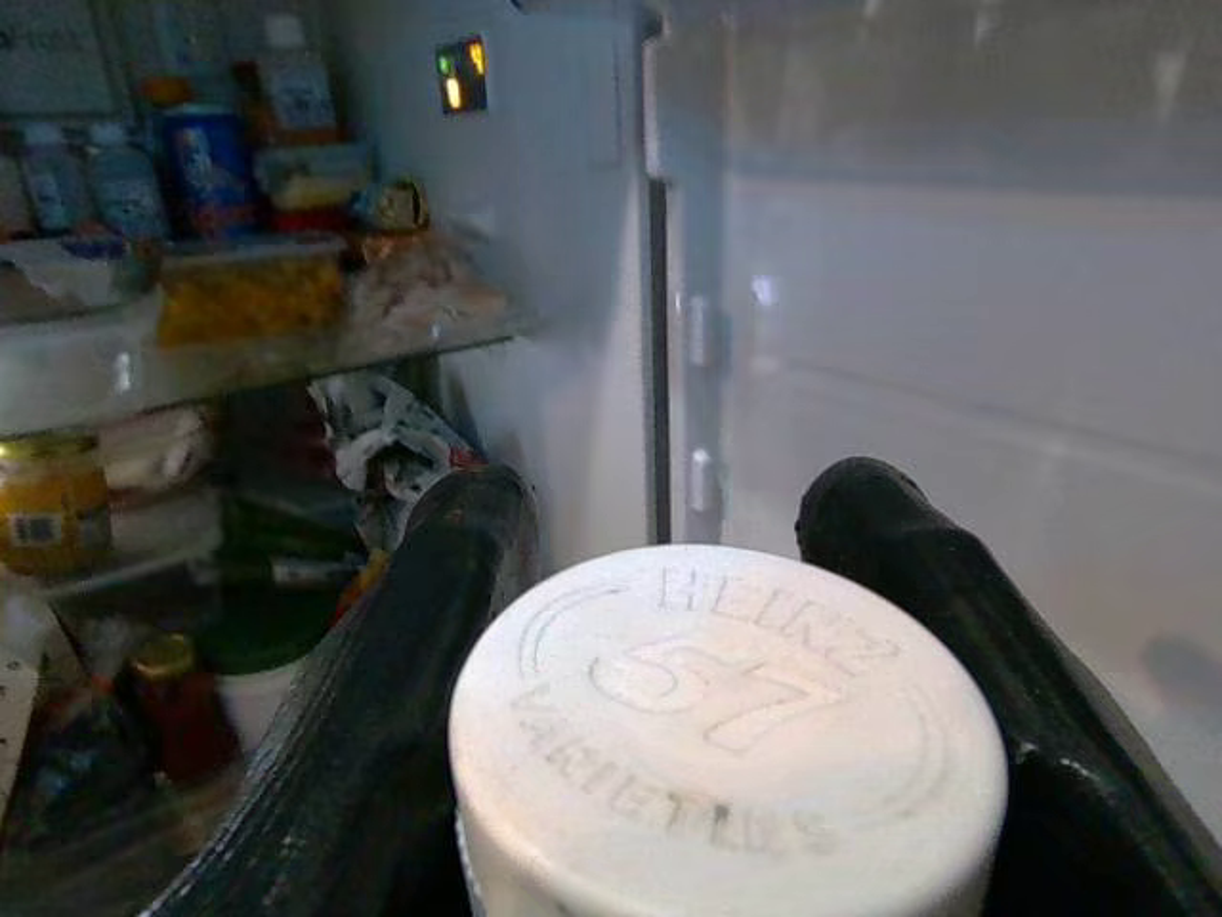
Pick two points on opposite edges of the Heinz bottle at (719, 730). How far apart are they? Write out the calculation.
Actual span ≈ 4.0 cm
Opposite edges: (451, 730), (995, 730)
Span in the image = 995 - 451 = 544 px
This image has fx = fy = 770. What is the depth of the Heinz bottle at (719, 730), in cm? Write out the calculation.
Depth = focal length × actual span / span in the image = 770 × 4.0 / 544 = 5.7 cm
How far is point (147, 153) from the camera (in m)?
0.606
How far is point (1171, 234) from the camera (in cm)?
21.8
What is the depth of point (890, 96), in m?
0.277
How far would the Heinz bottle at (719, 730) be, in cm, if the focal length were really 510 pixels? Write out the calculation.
Depth = focal length × actual span / span in the image = 510 × 4.0 / 544 = 3.8 cm
